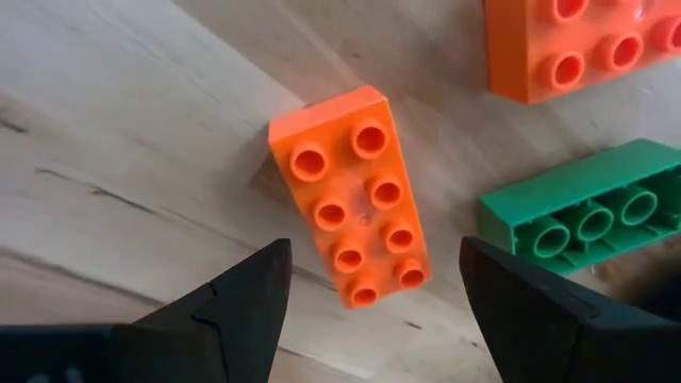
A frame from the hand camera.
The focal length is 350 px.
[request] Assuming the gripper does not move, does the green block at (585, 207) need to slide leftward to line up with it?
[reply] Yes.
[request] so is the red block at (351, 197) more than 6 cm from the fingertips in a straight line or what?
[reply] No.
